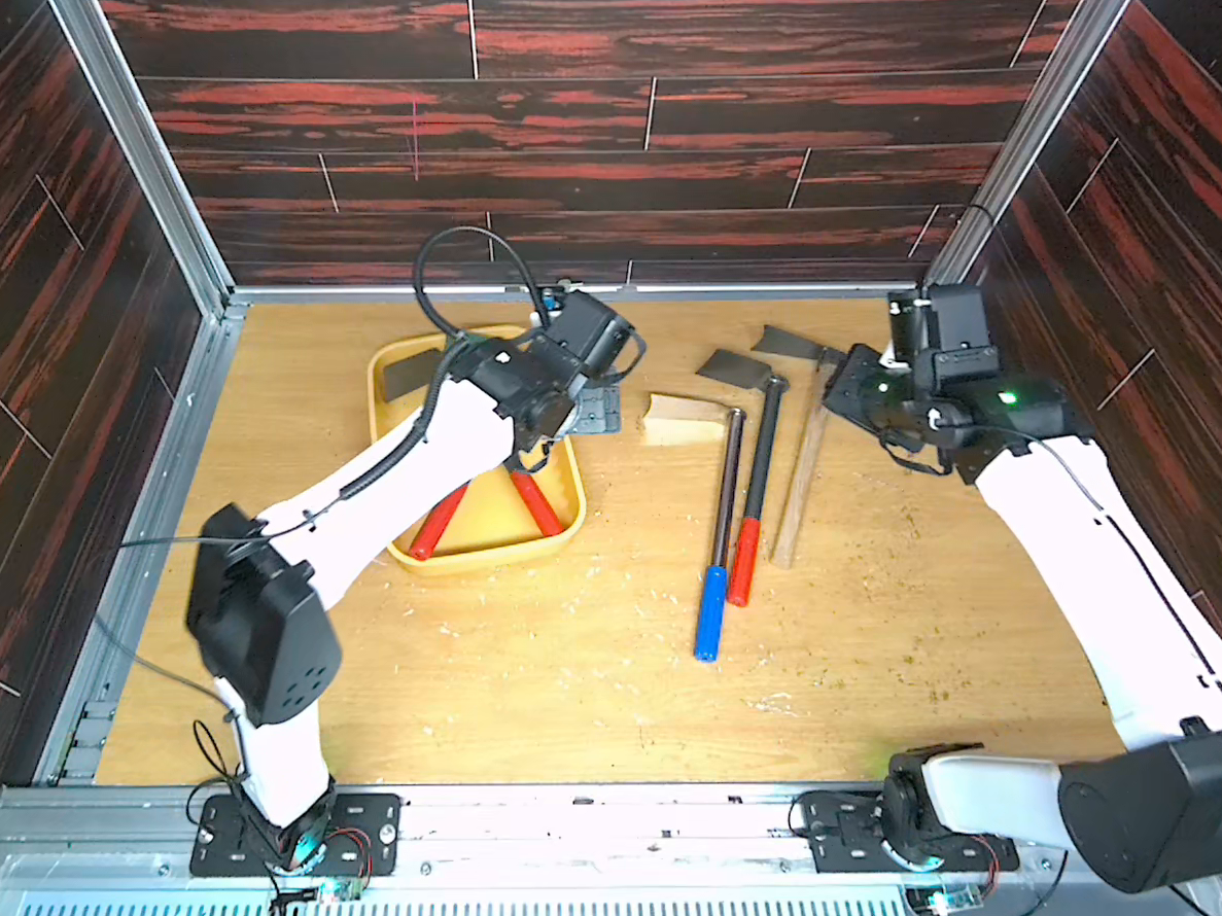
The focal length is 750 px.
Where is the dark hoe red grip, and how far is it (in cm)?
(741, 367), 110.2 cm
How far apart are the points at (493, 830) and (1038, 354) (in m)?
0.899
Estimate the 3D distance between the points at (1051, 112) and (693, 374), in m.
0.571
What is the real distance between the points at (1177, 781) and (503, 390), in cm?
43.9
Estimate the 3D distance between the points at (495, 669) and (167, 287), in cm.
72.9
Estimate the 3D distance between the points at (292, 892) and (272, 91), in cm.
90.3
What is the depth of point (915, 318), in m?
0.592
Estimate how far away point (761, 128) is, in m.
1.012
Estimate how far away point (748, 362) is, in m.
1.106
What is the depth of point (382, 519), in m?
0.489
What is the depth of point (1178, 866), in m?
0.404
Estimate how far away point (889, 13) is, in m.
0.898
